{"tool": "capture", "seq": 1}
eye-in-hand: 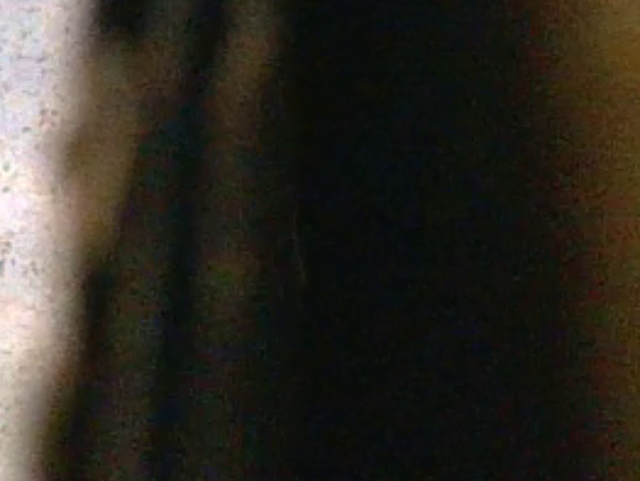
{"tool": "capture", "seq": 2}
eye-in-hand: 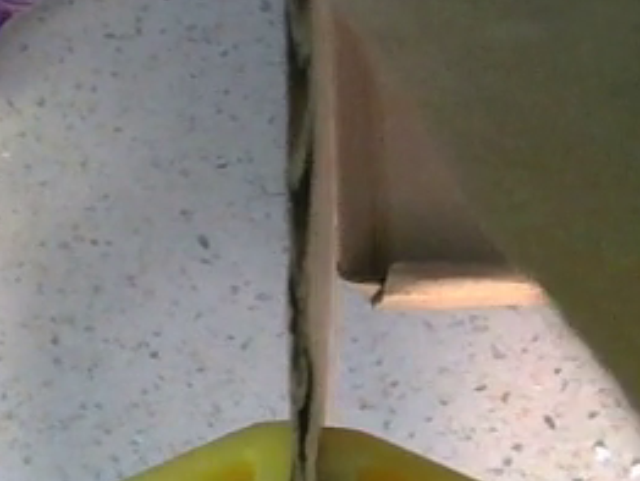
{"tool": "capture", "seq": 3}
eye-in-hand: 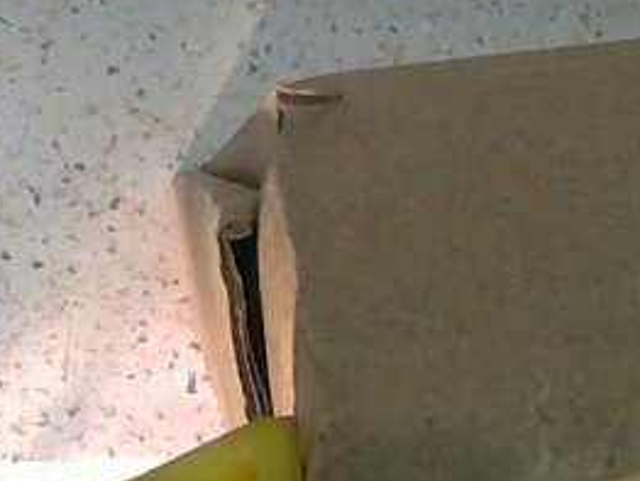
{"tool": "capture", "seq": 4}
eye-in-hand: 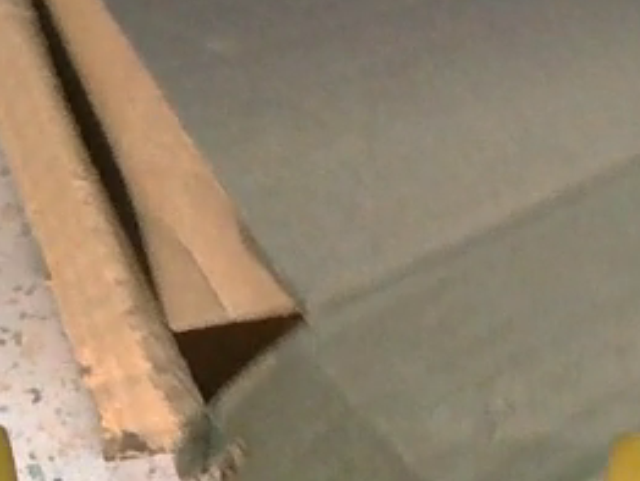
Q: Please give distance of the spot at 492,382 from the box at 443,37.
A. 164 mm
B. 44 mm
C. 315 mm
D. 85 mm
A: D.
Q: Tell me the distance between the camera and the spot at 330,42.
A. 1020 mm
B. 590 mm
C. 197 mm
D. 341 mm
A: C.
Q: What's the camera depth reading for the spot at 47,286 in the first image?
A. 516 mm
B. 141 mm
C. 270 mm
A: C.
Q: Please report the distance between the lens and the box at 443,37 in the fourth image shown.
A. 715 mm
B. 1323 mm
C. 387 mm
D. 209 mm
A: D.
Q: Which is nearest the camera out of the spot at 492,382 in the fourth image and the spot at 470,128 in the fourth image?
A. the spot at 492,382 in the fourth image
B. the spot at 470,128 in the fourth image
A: A.
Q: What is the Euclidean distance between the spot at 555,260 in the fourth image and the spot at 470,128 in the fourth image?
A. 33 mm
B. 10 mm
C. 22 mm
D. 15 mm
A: A.
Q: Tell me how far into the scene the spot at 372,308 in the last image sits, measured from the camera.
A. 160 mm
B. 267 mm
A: A.
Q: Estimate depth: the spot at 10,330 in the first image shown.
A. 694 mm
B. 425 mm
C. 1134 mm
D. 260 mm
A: D.
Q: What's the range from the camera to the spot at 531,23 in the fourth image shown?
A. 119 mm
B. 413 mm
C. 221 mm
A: C.
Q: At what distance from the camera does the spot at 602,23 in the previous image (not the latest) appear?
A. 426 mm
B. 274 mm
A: B.
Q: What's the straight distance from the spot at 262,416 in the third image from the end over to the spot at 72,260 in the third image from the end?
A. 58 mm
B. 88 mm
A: B.
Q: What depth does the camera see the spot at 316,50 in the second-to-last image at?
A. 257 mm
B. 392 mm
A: A.
